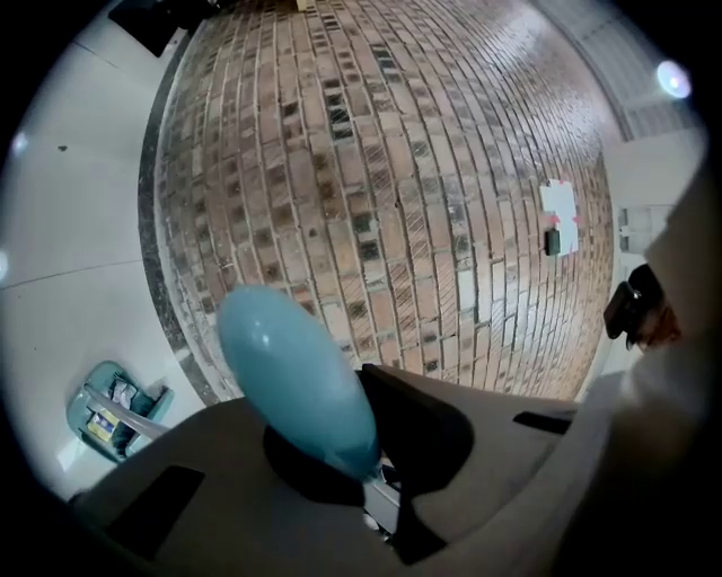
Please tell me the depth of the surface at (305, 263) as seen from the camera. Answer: 385mm
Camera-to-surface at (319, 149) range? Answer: 332mm
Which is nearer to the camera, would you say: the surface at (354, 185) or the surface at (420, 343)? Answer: the surface at (354, 185)
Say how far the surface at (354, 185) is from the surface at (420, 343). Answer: 438mm
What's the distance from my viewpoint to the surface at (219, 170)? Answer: 317mm
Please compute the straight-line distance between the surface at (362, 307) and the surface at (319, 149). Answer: 396mm
